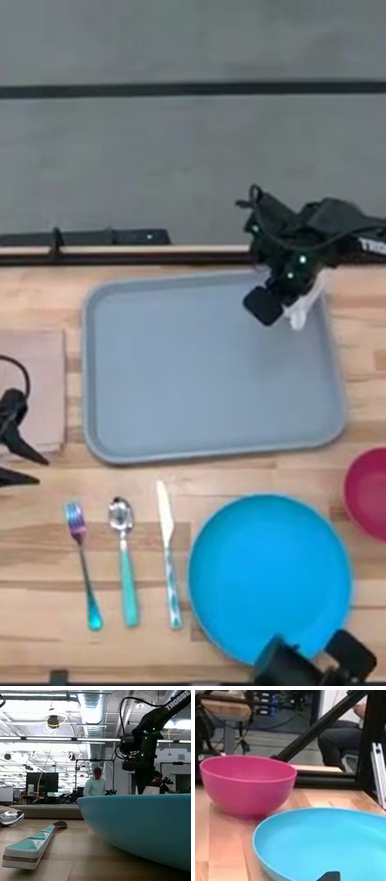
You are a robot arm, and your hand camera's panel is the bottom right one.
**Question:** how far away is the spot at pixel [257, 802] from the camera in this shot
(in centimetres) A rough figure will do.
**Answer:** 57 centimetres.

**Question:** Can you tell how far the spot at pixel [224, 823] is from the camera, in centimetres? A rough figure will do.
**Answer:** 58 centimetres.

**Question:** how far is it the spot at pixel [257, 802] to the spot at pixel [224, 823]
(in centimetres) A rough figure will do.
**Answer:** 6 centimetres.

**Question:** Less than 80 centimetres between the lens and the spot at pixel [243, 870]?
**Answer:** Yes.

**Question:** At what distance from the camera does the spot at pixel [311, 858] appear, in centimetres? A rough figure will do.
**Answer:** 49 centimetres.

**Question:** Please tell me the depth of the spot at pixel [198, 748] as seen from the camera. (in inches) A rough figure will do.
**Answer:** 29 inches.

